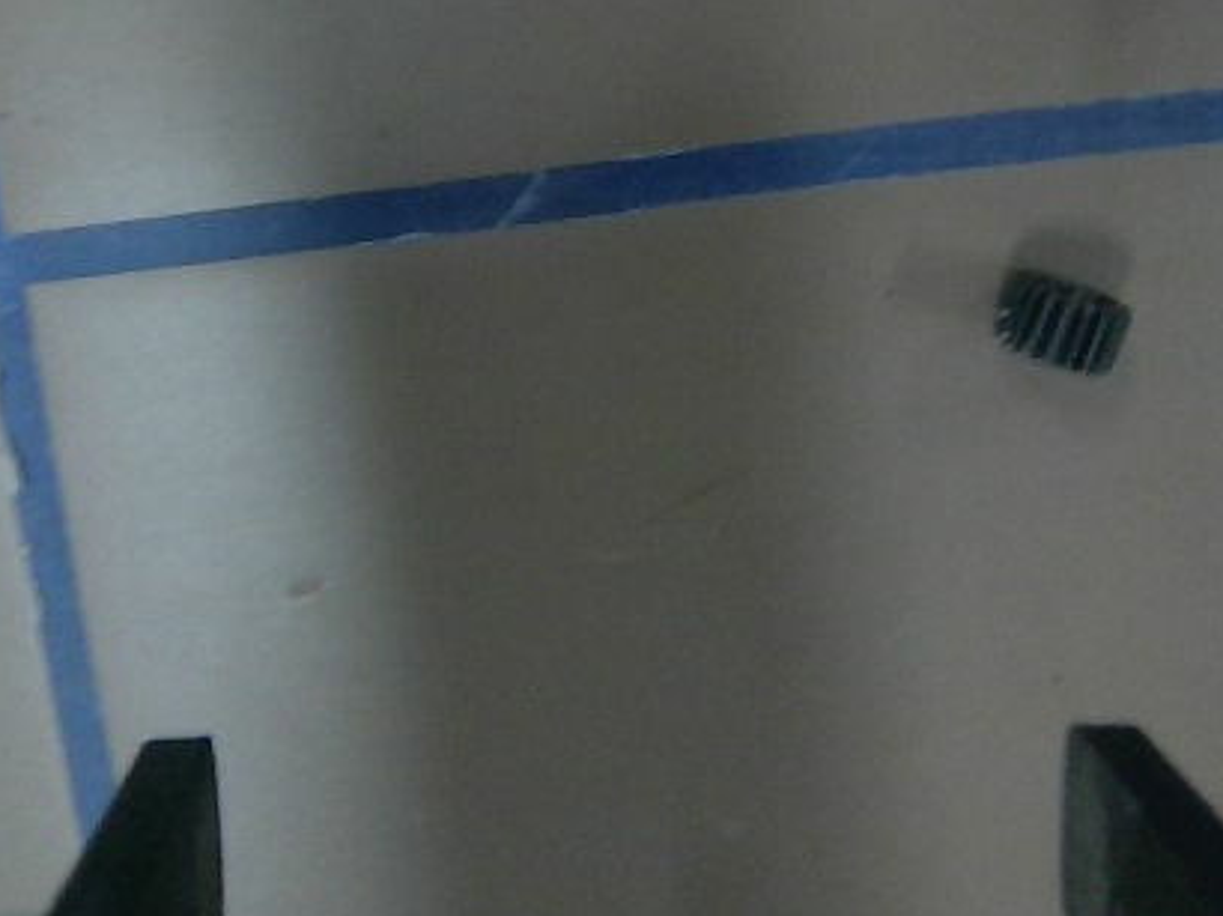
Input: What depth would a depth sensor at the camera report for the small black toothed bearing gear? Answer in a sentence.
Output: Seen from the camera, the small black toothed bearing gear lies at a depth of 25.4 cm.
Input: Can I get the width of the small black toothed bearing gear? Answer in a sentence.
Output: The small black toothed bearing gear measures 2.4 cm across.
